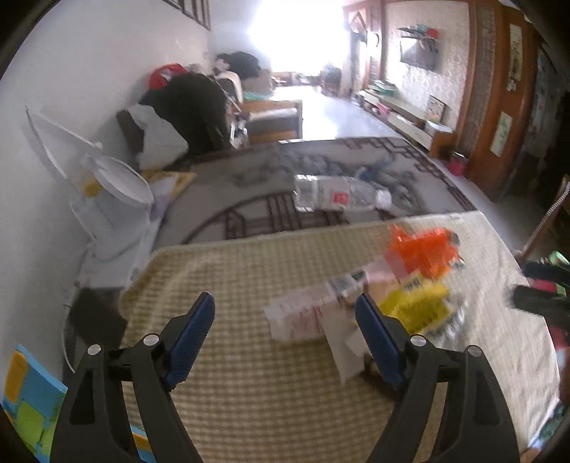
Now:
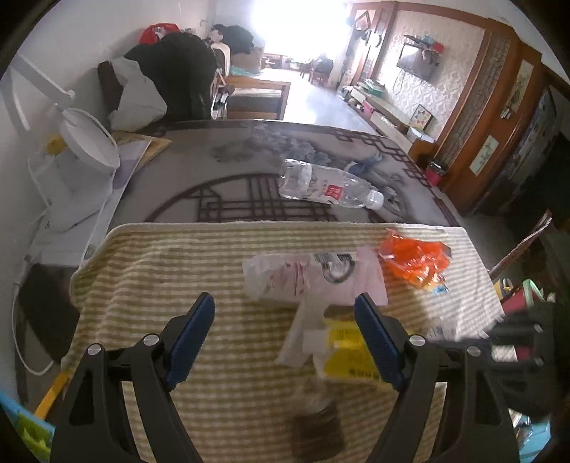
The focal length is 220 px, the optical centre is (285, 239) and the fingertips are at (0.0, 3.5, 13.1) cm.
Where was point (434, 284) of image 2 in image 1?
[449, 272]
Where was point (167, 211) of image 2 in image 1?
[199, 235]
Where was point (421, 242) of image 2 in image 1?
[428, 233]
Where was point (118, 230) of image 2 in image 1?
[158, 253]
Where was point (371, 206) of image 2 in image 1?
[381, 205]
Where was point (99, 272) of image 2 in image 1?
[144, 289]
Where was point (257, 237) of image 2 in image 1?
[276, 247]
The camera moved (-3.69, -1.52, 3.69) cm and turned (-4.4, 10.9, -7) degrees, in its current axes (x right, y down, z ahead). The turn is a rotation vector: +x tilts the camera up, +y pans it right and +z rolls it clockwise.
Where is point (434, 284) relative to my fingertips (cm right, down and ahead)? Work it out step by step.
In image 1: (449, 272)
Lens distortion: significant, but it mostly cancels in the depth
Without the rotation = (449, 272) rotated by (4.4, -10.9, 7) degrees = (387, 267)
Disparity in x = 387 - 434 = -47 px
Pixels from centre = 387 - 285 = 102 px
Depth = (focal length × move right - pixels from centre × move ahead) / disparity = (220 × (-3.69) - 102 × 3.69) / (-47) = (-811.8 - 376.38) / (-47) = -1188.18 / (-47) = 25.3 cm
Right of the camera ≈ 21.2 cm
Down from the camera ≈ 6.3 cm
Offset = (right, down, depth) - fingertips = (21.2, 6.3, 25.3) - (0.0, 3.5, 13.1) = (21.2, 2.8, 12.2) cm
Between the fingers? no
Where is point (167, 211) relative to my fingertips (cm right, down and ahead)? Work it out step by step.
In image 1: (199, 235)
Lens distortion: too large to triangulate
Estimated depth ≈ 27.8 cm
Right of the camera ≈ -16.8 cm
Down from the camera ≈ -4.1 cm
Offset = (right, down, depth) - fingertips = (-16.8, -4.1, 27.8) - (0.0, 3.5, 13.1) = (-16.8, -7.6, 14.7) cm
Between the fingers? no
